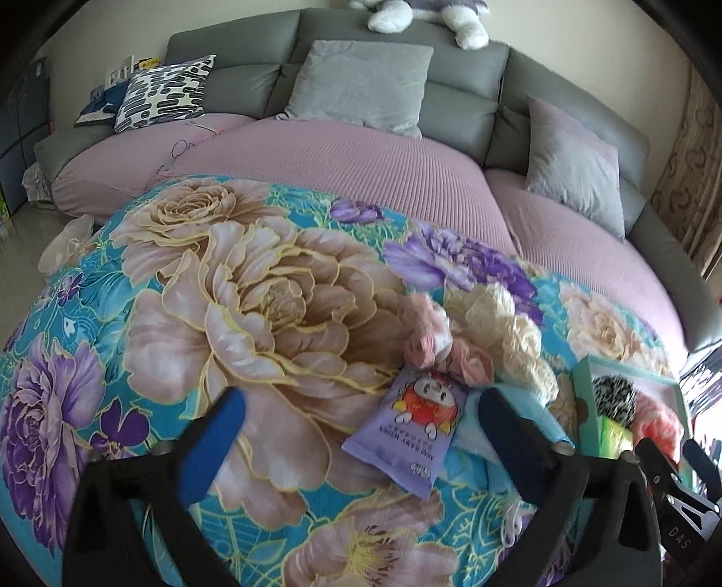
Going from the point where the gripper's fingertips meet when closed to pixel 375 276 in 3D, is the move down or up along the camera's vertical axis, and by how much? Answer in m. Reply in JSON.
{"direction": "up", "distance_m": 0.069}

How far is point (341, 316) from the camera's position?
9.20 inches

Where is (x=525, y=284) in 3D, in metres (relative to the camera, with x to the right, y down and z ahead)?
(0.213, -0.034, 0.311)

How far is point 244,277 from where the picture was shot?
0.24m

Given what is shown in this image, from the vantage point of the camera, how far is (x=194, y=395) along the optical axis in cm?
17.1

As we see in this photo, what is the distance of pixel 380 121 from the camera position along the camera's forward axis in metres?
0.61

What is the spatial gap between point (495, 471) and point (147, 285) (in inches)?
13.34

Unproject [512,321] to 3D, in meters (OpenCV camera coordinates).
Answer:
(0.110, 0.007, 0.178)

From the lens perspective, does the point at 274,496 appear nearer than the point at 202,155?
Yes

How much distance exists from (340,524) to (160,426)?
14.1 cm

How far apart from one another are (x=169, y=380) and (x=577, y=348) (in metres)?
0.42

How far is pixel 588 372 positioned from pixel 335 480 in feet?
0.83

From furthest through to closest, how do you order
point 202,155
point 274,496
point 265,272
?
point 202,155 → point 265,272 → point 274,496

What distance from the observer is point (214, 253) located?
0.827 feet

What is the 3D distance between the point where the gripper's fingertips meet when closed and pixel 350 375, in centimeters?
7.2

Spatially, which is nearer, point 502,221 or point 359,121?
point 502,221

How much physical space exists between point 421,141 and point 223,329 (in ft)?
2.29

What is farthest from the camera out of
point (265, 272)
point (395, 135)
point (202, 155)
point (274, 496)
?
point (395, 135)

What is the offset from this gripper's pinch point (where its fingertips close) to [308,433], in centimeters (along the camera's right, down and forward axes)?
(-3.4, 4.7, 4.2)

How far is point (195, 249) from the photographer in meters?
0.25

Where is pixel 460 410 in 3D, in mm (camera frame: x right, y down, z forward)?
(71, 70, 178)

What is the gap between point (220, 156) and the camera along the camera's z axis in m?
0.44

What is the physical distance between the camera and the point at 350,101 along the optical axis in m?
0.59

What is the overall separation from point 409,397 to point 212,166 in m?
0.51

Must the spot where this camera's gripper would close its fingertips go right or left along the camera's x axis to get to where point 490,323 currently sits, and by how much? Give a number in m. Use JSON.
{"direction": "right", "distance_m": 0.100}

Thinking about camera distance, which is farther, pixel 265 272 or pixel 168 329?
pixel 265 272

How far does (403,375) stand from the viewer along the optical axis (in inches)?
7.90
